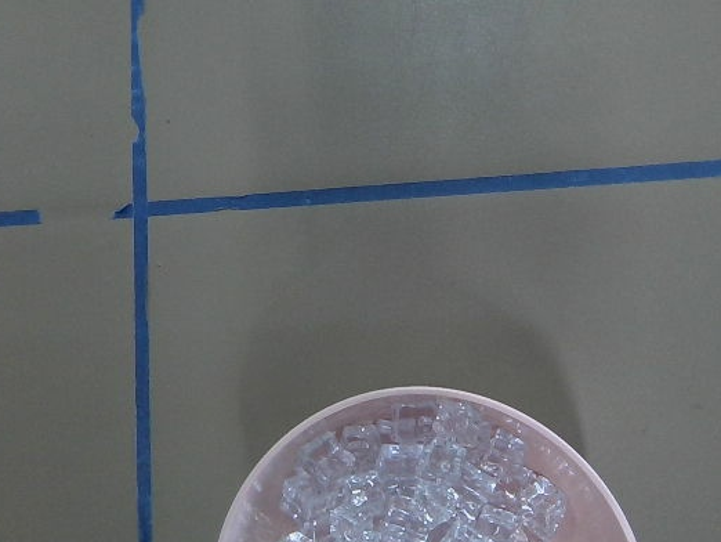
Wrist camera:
what is distance of point <618, 396> to the camera
Answer in centimeters. Digits only.
37.8
what is distance of point <299, 169> to the camera
Answer in centimeters. Digits only.
41.5
what is distance of point <386, 474> to the camera
Answer in centimeters. Digits only.
34.5
